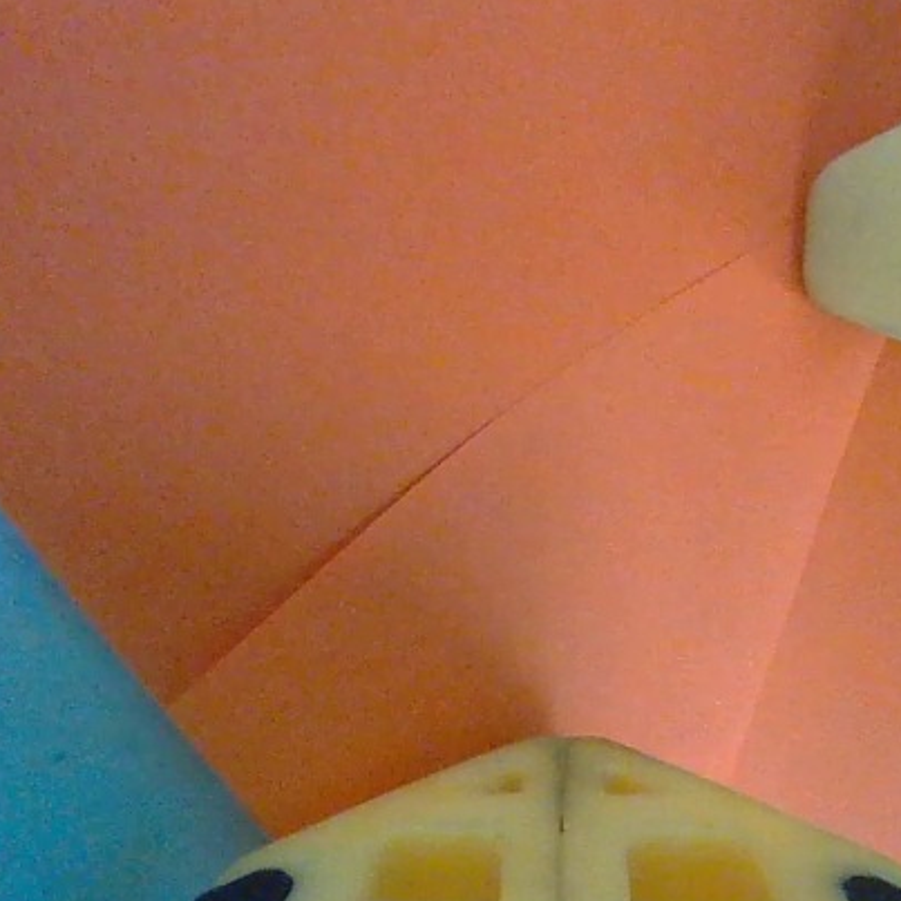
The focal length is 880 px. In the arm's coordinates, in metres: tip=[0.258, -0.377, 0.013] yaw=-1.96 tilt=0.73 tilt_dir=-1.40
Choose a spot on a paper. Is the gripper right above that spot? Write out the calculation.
Paper: pixel (399, 253)
Spot straight below the gripper: (562, 730)
Error right in the picture ~ -0.020 m
Error up in the picture ~ 0.049 m
Picture right, in the arm's axes = (cos(yaw), sin(yaw)) = (cos(-1.96), sin(-1.96)) = (-0.379, -0.925)
Picture up, in the arm's axes = (-sin(yaw), cos(yaw)) = (0.925, -0.379)
Move = error right * picture right + error up * picture up = -0.020 * (-0.379, -0.925) + 0.049 * (0.925, -0.379) = (0.053, 0.000) m
Goal = tip + move = (0.258, -0.377) + (0.053, 0.000) = (0.311, -0.377) m
Length of the move = sqrt(0.053**2 + 0.000**2) = 0.053 m
Lined up (within 0.02 m)? 0.053 >= 0.02, so no
